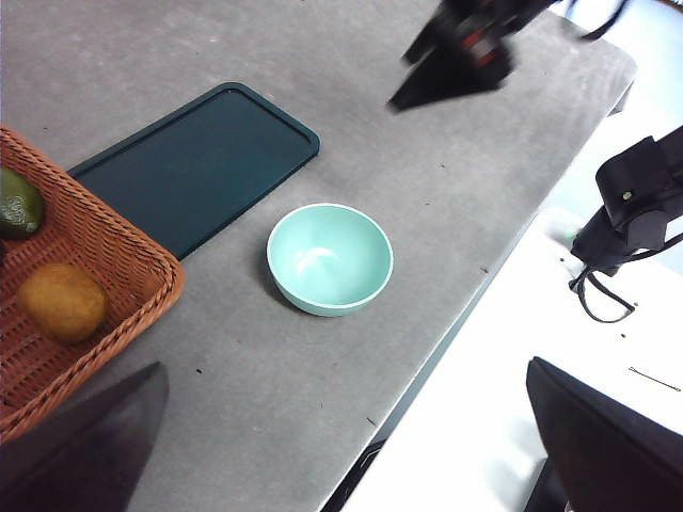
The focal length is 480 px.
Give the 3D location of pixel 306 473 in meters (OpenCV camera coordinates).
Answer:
(-0.035, 0.177, 0.397)

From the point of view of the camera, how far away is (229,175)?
555 mm

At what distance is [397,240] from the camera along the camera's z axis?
54.8 centimetres

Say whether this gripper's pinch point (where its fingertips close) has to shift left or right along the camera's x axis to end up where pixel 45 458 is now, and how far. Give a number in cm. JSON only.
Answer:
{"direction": "left", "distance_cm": 5.1}

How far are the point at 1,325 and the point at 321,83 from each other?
18.81 inches

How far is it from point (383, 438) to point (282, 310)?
0.152m

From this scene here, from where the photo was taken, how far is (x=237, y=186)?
54.8 centimetres

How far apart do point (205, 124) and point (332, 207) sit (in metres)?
0.214

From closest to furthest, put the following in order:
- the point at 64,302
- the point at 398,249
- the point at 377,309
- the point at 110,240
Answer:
the point at 64,302
the point at 110,240
the point at 377,309
the point at 398,249

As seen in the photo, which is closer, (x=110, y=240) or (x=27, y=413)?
(x=27, y=413)

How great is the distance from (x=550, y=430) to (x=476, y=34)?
314mm

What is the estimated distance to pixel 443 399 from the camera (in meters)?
0.452

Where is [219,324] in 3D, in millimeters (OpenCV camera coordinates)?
(-123, 64, 457)

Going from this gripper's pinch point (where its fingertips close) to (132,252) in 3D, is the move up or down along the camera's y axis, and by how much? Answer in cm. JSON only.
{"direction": "up", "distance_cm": 3.3}

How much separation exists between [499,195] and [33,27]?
0.656 m

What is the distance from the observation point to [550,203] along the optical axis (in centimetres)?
62.6

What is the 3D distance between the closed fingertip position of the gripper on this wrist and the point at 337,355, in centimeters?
34.2

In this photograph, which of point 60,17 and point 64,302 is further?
point 60,17

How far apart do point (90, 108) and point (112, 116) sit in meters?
0.029

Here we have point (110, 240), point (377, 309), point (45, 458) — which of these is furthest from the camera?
point (377, 309)

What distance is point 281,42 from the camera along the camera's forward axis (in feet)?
2.356

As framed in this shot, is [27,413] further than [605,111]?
No

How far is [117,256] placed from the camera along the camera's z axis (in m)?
0.438

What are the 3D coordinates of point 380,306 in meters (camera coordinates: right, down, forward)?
(0.032, 0.052, 0.497)

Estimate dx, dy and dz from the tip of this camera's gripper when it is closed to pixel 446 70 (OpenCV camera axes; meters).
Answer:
(0.073, -0.172, 0.250)

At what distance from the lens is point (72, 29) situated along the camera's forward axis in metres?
0.656

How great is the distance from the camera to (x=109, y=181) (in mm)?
521
